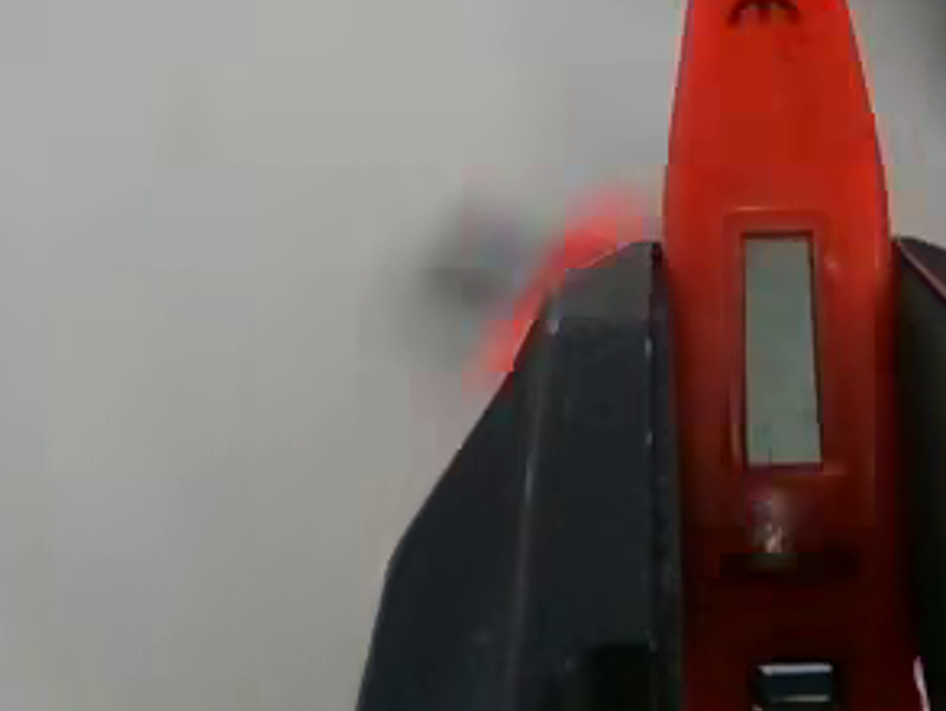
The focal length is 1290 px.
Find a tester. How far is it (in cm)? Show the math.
Pixel: (773, 253)
Edges: (663, 265), (892, 259)
Apparent span = sqrt((892 - 663)^2 + (265 - 259)^2) = 229 px
Actual span: about 1.6 cm
Depth = focal length * actual span / apparent span = 1290 * 1.6 / 229 = 9.0 cm
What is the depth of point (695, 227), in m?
0.09
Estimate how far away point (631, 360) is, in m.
0.08
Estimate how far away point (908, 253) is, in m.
0.09
